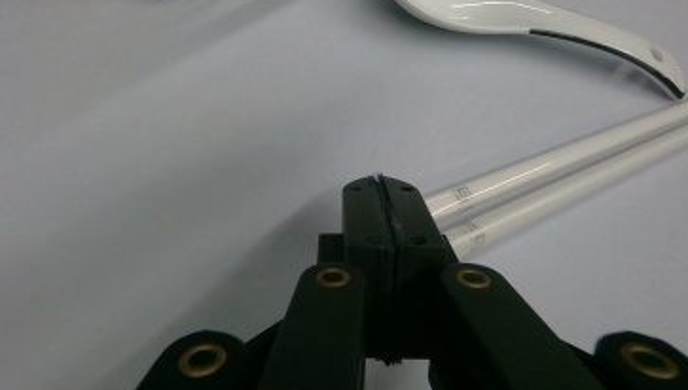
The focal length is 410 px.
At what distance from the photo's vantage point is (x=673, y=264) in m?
0.14

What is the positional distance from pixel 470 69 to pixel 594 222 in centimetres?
7.0

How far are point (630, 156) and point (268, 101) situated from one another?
13.2 cm

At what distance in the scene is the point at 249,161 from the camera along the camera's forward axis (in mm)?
128

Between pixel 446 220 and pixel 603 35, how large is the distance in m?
0.11

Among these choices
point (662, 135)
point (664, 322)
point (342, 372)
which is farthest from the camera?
point (662, 135)

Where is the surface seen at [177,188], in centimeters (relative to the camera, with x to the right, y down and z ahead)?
(-5.0, -0.2, 12.2)

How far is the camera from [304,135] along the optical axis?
5.31 inches

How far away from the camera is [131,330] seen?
10.5cm

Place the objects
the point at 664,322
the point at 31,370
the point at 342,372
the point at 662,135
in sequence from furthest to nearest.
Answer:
the point at 662,135
the point at 664,322
the point at 31,370
the point at 342,372

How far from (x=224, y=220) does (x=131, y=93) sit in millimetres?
55

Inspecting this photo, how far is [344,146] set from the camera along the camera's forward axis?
13.5 centimetres

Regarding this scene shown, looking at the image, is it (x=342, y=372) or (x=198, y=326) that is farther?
(x=198, y=326)

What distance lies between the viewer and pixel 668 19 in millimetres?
185

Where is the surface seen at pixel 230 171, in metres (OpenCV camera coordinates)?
(-0.035, -0.007, 0.126)

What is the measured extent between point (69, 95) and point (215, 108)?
0.05m

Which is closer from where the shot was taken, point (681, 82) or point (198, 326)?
point (198, 326)

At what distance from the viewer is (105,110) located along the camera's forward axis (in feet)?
0.42

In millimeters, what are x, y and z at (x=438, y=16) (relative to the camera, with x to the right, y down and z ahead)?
(34, -65, 147)

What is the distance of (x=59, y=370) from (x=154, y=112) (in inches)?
3.00

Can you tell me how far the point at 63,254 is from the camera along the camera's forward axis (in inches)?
4.32

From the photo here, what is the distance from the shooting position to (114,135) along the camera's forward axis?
0.13 metres

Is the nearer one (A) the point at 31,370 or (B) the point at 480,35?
(A) the point at 31,370
